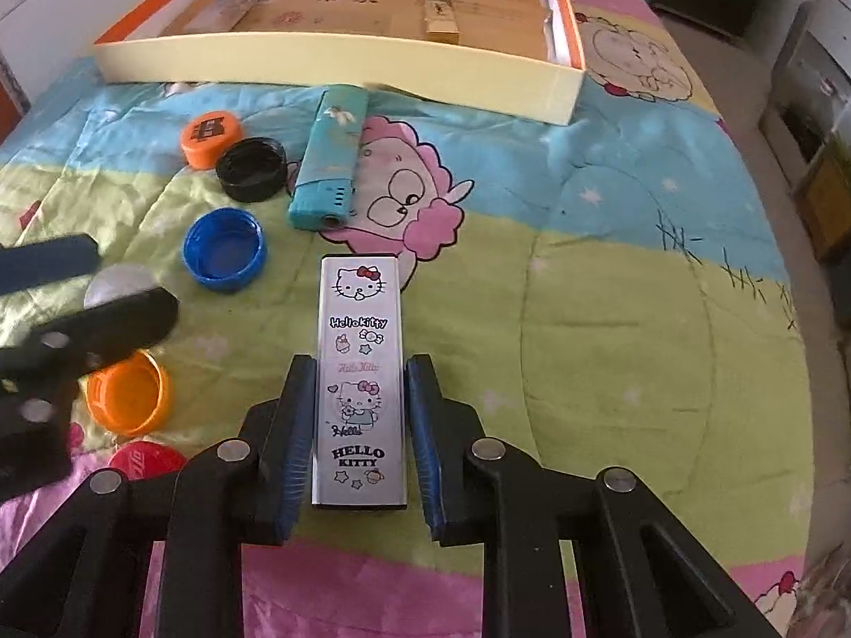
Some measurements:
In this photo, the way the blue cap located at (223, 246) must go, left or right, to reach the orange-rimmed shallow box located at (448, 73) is right.
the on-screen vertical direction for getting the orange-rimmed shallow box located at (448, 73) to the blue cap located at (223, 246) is down
